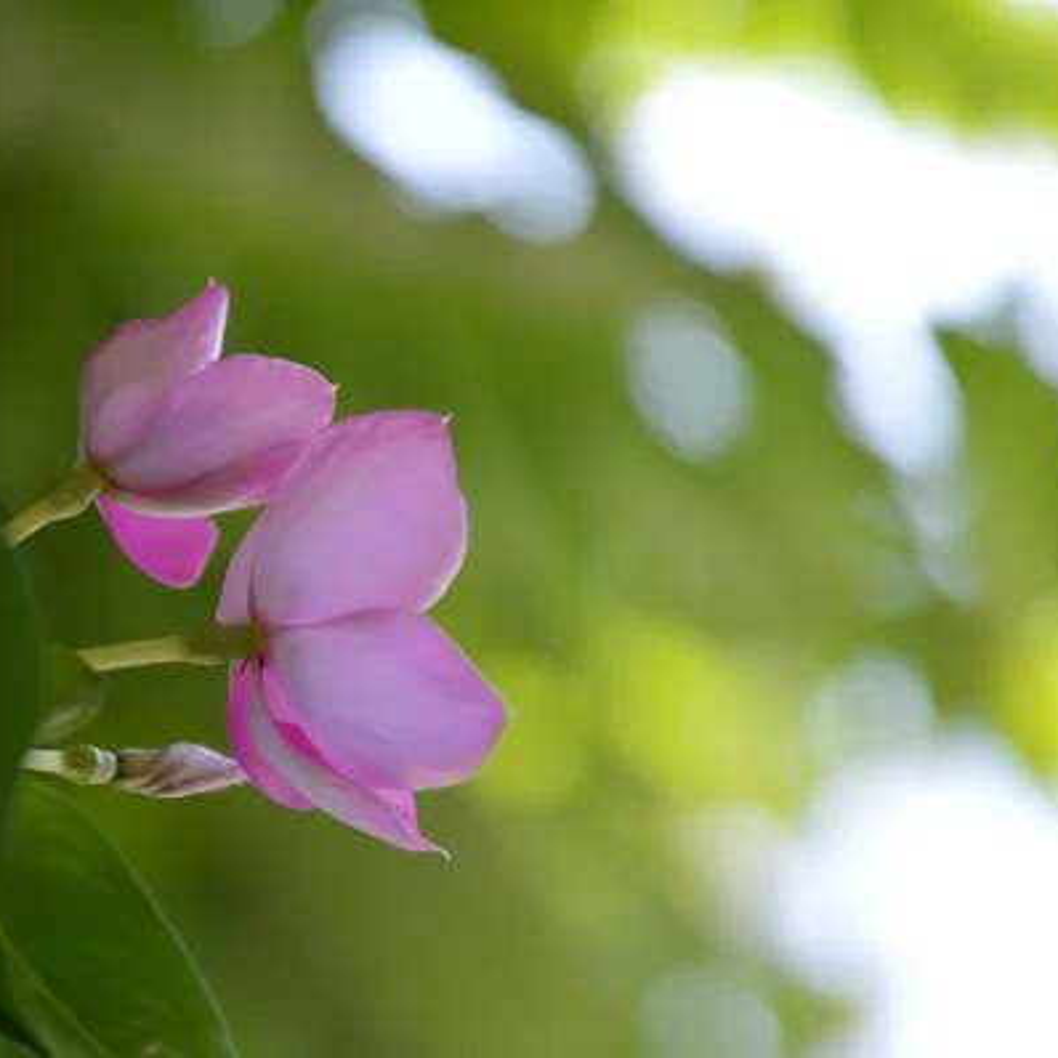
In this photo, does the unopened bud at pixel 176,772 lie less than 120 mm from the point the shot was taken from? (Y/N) N.
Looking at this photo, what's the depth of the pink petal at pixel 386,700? Roughly 23.9 cm from the viewpoint.
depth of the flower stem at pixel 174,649 The depth is 25.2 cm.
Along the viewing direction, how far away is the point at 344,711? Around 24.0 cm.
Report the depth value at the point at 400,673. Estimated at 24.0 cm.
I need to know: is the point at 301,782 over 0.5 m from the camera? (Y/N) N.
